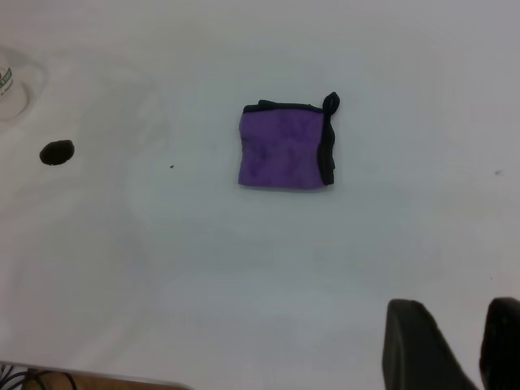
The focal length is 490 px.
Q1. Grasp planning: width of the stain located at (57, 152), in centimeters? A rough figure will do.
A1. Looks like 4 cm.

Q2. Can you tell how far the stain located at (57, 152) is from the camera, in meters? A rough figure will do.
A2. Estimated at 0.62 m.

